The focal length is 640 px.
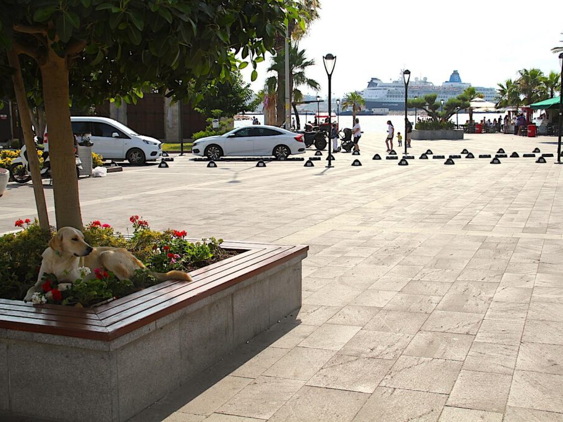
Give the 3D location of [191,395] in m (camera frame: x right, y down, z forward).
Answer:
(-0.54, 1.11, 3.83)

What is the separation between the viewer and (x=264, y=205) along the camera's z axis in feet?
39.2

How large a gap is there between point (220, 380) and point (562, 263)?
15.2 feet

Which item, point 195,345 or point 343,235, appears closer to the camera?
point 195,345

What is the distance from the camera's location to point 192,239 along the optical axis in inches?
231

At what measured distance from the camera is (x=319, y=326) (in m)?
5.09

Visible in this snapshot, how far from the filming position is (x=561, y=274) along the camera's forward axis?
258 inches

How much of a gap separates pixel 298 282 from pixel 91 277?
6.30ft

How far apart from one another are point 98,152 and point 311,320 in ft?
63.5

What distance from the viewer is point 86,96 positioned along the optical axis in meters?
5.90

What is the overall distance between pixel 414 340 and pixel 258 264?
51.2 inches

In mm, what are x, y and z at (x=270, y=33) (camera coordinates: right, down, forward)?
(-79, -1267, 4549)

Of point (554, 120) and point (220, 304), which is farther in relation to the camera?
point (554, 120)

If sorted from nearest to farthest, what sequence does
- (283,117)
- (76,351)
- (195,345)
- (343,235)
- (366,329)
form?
1. (76,351)
2. (195,345)
3. (366,329)
4. (343,235)
5. (283,117)

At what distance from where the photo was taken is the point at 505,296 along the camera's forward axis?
578 cm

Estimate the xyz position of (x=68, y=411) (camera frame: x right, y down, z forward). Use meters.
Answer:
(-1.15, 1.09, 3.48)

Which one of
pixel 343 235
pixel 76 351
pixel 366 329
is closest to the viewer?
pixel 76 351

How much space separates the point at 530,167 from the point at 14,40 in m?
18.8

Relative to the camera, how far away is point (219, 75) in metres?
4.65

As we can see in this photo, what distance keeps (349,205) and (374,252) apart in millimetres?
4189

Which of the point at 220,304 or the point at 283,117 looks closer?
the point at 220,304

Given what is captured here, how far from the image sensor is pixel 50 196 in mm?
13991

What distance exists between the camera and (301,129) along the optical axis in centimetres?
4620
